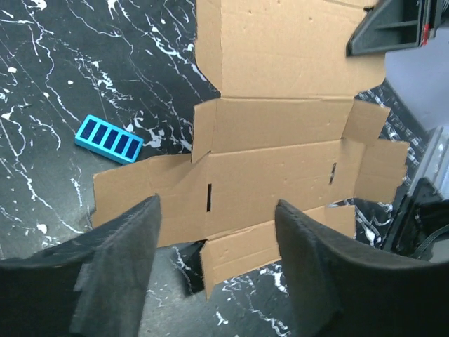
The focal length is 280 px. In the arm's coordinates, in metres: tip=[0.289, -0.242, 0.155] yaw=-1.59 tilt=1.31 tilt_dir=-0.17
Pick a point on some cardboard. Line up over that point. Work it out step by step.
Cardboard: pixel (287, 135)
Spot straight below the gripper: (149, 239)
Error right in the picture: about 0.100 m
Error up in the picture: about 0.093 m
Picture right, in the arm's axes = (cos(yaw), sin(yaw)) = (cos(-1.59), sin(-1.59)) = (-0.019, -1.000)
Picture up, in the arm's axes = (-sin(yaw), cos(yaw)) = (1.000, -0.019)
Move = error right * picture right + error up * picture up = 0.100 * (-0.019, -1.000) + 0.093 * (1.000, -0.019) = (0.091, -0.102) m
Goal = tip + move = (0.289, -0.242) + (0.091, -0.102) = (0.380, -0.344) m
Length of the move = sqrt(0.091^2 + (-0.102)^2) = 0.137 m
Lined up already (within 0.02 m)? 0.137 >= 0.02, so no
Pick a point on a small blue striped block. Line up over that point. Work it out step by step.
Small blue striped block: pixel (99, 136)
Spot straight below the gripper: (149, 239)
Error right in the picture: about -0.061 m
Error up in the picture: about 0.089 m
Picture right, in the arm's axes = (cos(yaw), sin(yaw)) = (cos(-1.59), sin(-1.59)) = (-0.019, -1.000)
Picture up, in the arm's axes = (-sin(yaw), cos(yaw)) = (1.000, -0.019)
Move = error right * picture right + error up * picture up = -0.061 * (-0.019, -1.000) + 0.089 * (1.000, -0.019) = (0.090, 0.059) m
Goal = tip + move = (0.289, -0.242) + (0.090, 0.059) = (0.379, -0.183) m
Length of the move = sqrt(0.090^2 + 0.059^2) = 0.108 m
Lined up already (within 0.02 m)? 0.108 >= 0.02, so no
